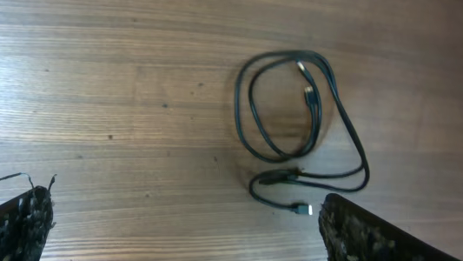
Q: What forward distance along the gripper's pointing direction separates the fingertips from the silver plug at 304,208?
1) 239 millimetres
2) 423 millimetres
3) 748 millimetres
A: 1)
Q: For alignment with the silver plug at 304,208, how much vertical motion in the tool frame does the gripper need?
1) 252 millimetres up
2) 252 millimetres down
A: 2)
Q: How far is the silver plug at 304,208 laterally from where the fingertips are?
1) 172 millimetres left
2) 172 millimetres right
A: 2)
